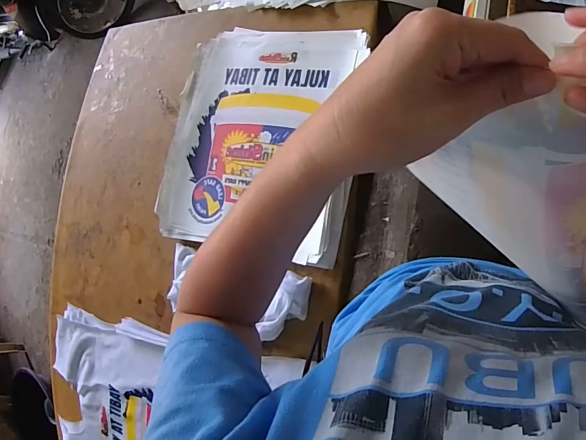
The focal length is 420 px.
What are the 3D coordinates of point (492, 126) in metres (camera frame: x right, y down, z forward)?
(0.110, -0.052, 0.209)

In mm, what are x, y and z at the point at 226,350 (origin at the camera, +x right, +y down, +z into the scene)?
(-50, 88, 278)

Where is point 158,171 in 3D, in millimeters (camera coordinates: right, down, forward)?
(-287, -91, 838)

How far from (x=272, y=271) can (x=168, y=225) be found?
20.06 inches

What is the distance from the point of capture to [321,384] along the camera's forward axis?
0.248m

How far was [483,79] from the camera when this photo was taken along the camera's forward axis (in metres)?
0.172

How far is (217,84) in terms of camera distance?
779 mm

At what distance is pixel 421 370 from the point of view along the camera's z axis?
0.777ft

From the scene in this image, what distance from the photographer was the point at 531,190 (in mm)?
229

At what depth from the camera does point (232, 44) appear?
783 millimetres

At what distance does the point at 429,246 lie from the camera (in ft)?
4.181

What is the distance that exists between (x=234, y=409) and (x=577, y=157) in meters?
0.244

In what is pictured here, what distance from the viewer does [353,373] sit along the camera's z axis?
0.813ft

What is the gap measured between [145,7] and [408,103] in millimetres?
2561

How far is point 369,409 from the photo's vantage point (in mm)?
214
